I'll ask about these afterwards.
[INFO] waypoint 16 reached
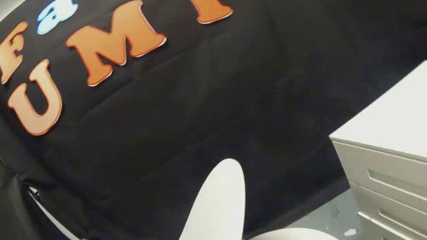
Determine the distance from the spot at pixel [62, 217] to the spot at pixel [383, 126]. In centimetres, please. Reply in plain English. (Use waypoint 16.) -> The spot at pixel [383, 126] lies at a distance from the spot at pixel [62, 217] of about 157.1 cm.
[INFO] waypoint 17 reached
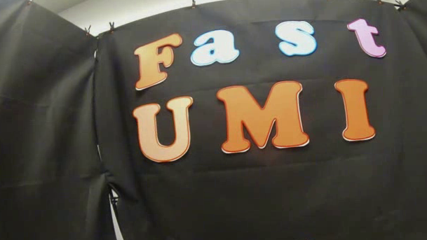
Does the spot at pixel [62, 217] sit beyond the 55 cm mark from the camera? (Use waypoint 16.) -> yes
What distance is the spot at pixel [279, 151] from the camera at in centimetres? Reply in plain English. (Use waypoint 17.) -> The distance between the lens and the spot at pixel [279, 151] is 96.2 cm.
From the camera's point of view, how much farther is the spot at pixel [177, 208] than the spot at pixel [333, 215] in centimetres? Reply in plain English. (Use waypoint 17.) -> Along the optical axis, the spot at pixel [177, 208] is offset behind the spot at pixel [333, 215] by 21.6 cm.
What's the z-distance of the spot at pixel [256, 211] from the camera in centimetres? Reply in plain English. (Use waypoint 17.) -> From where the picture was taken, the spot at pixel [256, 211] is about 95.0 cm away.
